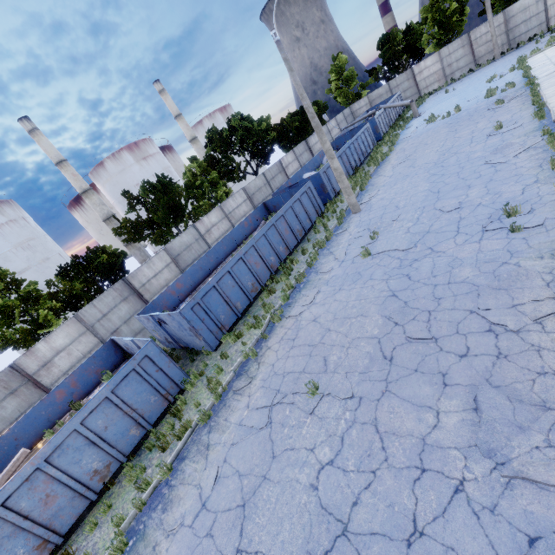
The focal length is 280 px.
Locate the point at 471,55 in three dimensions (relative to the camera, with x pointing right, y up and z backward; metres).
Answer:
(21.38, 24.54, -30.61)

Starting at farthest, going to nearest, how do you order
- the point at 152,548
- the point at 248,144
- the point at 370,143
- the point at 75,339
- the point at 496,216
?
the point at 248,144 > the point at 370,143 > the point at 75,339 > the point at 496,216 > the point at 152,548

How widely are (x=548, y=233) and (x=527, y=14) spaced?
36296mm

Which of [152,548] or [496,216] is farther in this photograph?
[496,216]

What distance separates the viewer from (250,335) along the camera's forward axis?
10.7m

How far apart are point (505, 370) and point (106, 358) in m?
13.5

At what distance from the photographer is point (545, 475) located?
12.0ft

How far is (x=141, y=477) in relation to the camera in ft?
23.7

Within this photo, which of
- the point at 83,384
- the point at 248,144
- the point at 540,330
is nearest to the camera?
the point at 540,330

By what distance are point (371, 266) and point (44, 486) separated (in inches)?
444

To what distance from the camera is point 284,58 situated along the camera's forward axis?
12.2 meters

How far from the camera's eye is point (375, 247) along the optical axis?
1084 cm

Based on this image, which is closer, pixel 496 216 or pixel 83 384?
pixel 496 216

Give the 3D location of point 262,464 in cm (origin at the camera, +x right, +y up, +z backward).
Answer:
(-33, -408, -606)

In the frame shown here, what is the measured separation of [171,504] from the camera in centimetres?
648

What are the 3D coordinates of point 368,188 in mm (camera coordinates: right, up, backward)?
(5744, 5580, -17422)

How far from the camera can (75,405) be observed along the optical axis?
33.5ft

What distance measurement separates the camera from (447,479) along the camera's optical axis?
422cm

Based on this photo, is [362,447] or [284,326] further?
[284,326]

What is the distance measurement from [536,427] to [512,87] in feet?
76.9

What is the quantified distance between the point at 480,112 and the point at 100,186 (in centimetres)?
5404

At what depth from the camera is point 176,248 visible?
58.5 feet

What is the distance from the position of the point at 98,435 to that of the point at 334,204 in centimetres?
1683
